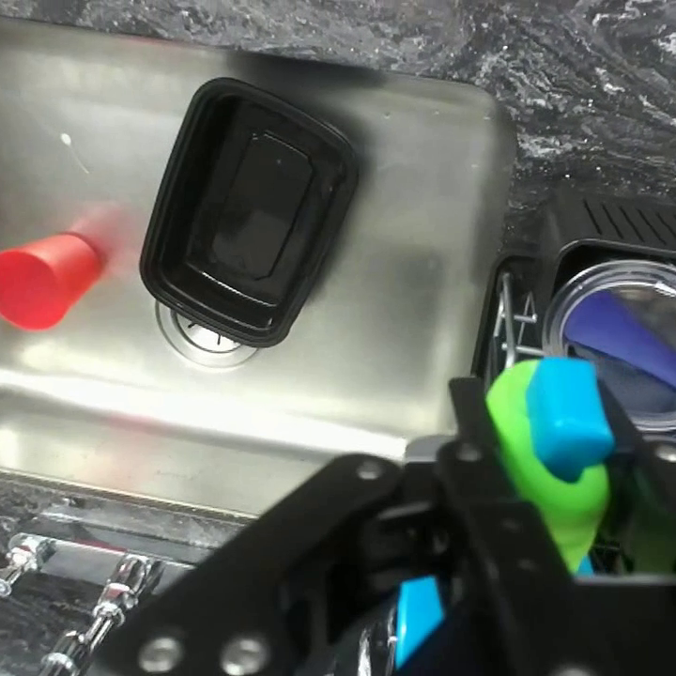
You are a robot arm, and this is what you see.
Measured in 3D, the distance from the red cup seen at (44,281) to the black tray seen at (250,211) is 19 cm.
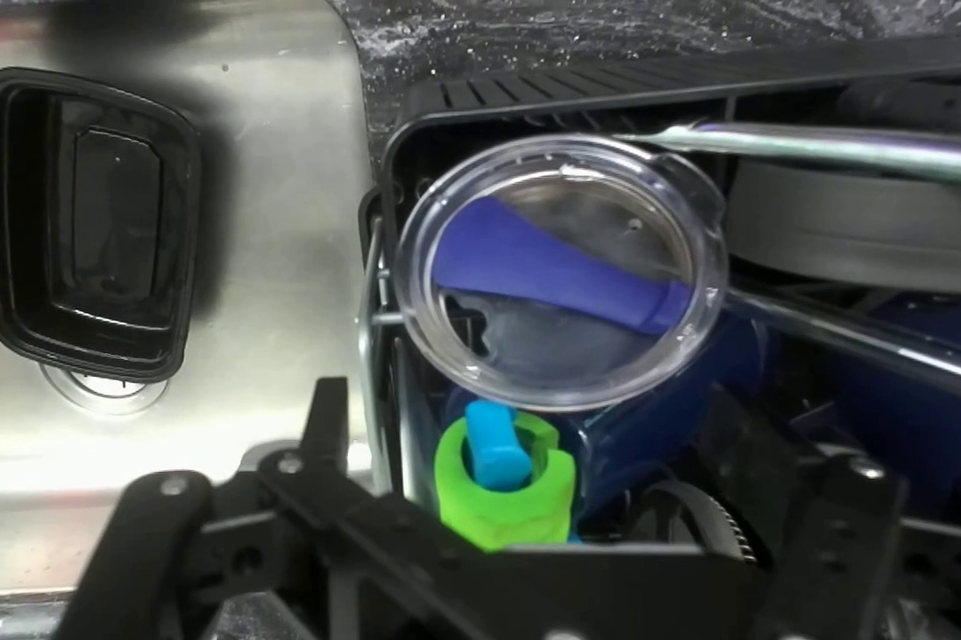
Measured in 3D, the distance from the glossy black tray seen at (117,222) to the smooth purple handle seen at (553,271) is 43 cm.
